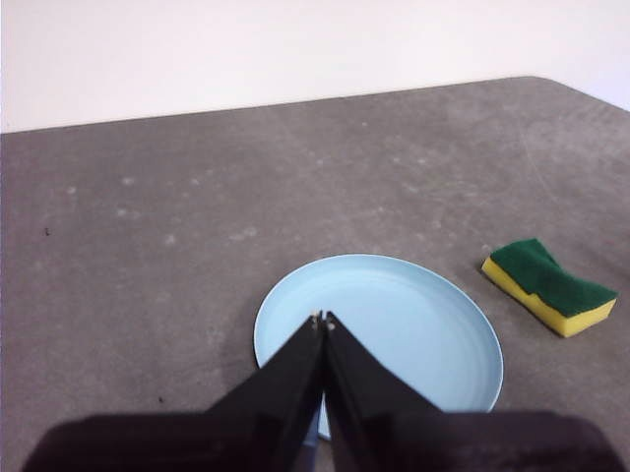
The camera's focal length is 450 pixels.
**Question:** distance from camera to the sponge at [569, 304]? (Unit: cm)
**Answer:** 41.0 centimeters

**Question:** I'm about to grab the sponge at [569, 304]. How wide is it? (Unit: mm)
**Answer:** 52 millimeters

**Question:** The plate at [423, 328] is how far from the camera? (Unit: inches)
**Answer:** 16.1 inches

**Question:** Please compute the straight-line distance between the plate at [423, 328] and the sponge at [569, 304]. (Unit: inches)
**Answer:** 5.3 inches

